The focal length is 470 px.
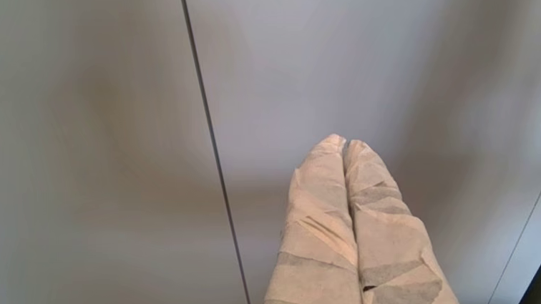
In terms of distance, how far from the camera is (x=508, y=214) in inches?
27.01

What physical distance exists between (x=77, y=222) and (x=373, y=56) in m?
0.409

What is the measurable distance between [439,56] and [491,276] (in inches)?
20.25

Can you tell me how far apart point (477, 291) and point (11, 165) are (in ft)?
2.561

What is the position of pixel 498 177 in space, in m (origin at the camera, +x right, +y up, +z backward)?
(0.314, -0.035, -0.621)

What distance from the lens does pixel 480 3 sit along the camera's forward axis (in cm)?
44.0

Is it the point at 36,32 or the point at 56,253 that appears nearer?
the point at 36,32

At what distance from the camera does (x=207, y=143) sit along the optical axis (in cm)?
52.5

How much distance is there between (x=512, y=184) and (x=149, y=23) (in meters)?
0.521

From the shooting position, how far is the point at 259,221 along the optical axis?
0.625 metres

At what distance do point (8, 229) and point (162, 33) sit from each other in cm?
34.8

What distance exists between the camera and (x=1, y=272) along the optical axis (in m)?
0.654

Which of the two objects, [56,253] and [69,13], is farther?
[56,253]

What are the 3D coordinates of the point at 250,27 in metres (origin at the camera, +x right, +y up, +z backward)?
(-0.018, 0.114, -0.438)

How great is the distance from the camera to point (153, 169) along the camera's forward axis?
1.782 feet

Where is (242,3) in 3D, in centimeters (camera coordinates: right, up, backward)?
(-2.4, 13.0, -42.3)

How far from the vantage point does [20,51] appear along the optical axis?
0.439m

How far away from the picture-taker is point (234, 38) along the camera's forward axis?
0.444 metres

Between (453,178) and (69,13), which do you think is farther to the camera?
(453,178)

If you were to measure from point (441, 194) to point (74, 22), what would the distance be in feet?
1.578

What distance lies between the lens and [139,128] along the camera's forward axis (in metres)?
0.502
